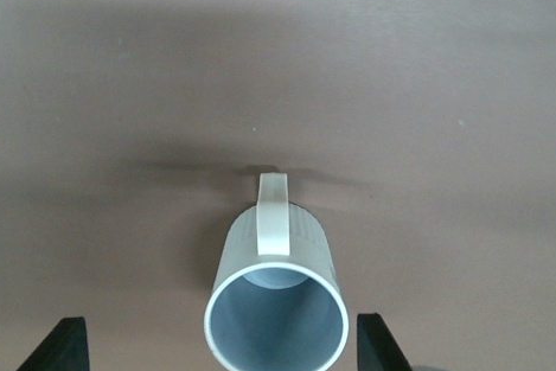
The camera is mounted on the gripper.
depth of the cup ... 33 cm.
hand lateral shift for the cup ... 3 cm to the right.
